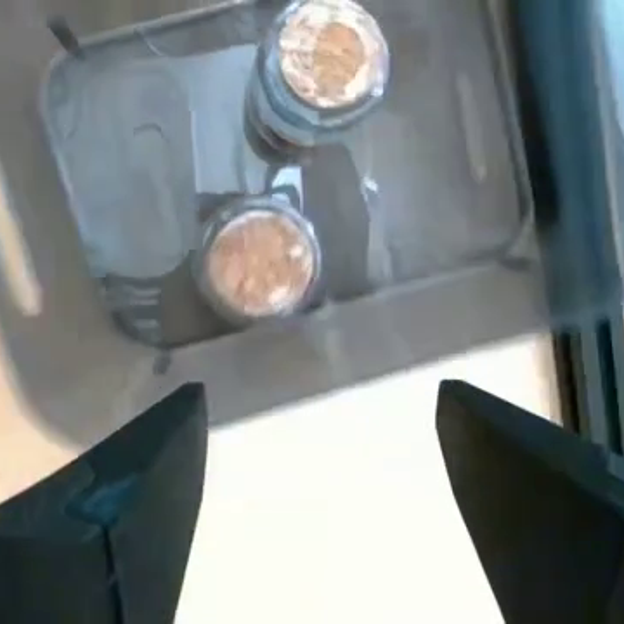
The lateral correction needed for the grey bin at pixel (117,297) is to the left.
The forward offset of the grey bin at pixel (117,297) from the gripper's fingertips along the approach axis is 0.117 meters.
